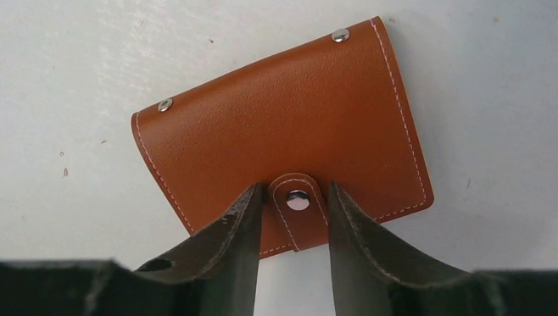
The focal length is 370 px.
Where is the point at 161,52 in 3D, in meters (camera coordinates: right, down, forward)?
(-0.048, -0.043, 0.150)

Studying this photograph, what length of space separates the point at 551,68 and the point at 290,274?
0.148 metres

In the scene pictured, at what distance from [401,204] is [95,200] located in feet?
0.456

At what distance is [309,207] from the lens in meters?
0.148

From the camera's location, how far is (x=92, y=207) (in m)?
0.177

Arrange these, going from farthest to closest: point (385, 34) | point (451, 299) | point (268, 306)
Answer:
1. point (268, 306)
2. point (385, 34)
3. point (451, 299)

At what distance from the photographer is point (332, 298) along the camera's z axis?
18.8cm

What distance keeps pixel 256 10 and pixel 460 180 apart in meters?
0.115

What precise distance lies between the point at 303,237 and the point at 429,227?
6.3cm

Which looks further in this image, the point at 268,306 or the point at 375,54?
the point at 268,306

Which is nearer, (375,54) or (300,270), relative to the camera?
(375,54)

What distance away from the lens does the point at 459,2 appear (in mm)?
135

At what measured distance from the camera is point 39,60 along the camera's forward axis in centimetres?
15.4

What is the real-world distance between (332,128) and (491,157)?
0.251ft

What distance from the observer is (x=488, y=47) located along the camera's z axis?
0.140 meters

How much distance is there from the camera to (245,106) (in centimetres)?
13.7

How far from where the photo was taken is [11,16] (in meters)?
0.149

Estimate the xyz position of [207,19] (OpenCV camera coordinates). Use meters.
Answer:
(-0.028, -0.054, 0.144)

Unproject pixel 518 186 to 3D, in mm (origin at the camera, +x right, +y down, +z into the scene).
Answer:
(109, 13, 160)

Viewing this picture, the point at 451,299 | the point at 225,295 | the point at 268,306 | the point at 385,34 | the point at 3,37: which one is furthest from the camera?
the point at 268,306

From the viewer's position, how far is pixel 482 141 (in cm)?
15.4

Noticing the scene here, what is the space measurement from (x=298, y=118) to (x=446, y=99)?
0.064 m

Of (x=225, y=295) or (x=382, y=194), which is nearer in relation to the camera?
(x=225, y=295)
